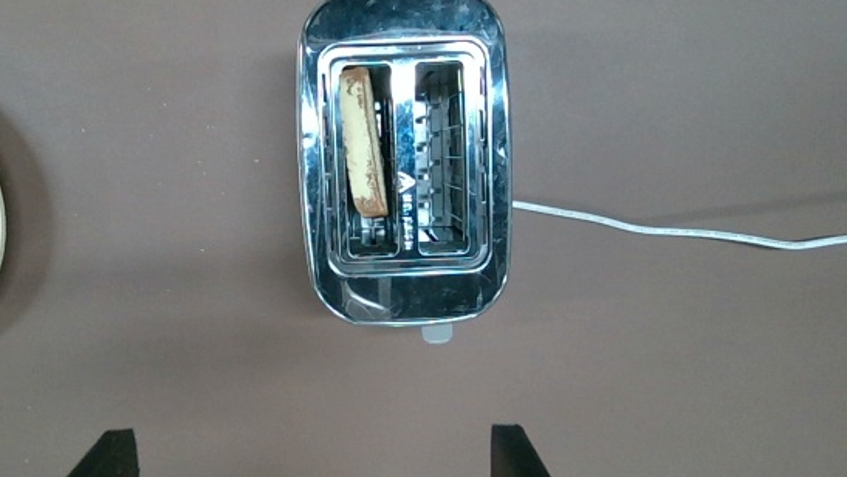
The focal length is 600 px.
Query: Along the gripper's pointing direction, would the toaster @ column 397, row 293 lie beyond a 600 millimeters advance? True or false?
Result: false
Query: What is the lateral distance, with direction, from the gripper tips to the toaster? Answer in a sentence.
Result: My estimate is 45 millimeters to the right.
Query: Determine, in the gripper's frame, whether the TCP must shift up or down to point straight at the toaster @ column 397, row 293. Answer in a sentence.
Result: Move the gripper down.
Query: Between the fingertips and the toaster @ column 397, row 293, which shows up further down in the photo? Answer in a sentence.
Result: The fingertips are further down in the photo.
